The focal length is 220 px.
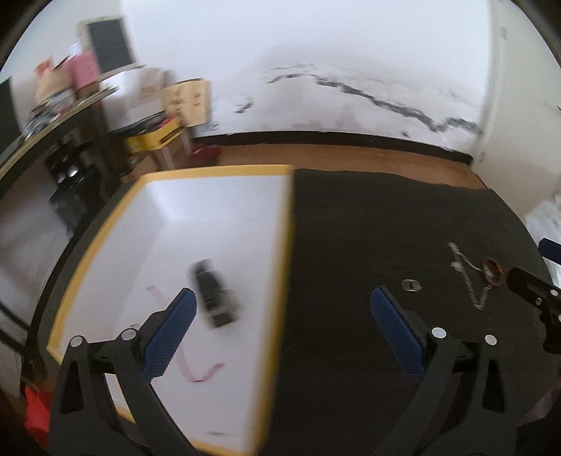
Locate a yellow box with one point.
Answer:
(276, 280)

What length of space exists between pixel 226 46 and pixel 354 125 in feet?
3.537

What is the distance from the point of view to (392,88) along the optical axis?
3.719ft

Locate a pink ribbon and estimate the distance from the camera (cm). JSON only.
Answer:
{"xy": [192, 379], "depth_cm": 18.7}

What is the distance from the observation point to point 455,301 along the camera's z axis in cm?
22.4

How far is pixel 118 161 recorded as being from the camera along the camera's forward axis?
3.535ft

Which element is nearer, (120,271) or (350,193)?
(120,271)

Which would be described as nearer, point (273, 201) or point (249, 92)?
point (273, 201)

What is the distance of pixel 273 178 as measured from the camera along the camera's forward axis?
0.284 m

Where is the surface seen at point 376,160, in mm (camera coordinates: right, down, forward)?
(664, -465, 1350)

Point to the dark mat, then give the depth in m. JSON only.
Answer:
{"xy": [350, 245], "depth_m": 0.314}

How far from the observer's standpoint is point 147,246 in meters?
0.314

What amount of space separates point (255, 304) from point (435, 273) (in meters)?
0.269

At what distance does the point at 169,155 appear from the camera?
117.5cm

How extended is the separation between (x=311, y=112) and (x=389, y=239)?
134.3cm

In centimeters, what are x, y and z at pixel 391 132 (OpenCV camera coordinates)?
(83.8, -72.5, 136.8)

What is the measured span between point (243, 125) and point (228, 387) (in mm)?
1624

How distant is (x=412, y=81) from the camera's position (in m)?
1.048

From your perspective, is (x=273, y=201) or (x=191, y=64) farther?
(x=191, y=64)

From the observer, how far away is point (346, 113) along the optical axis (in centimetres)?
133.7
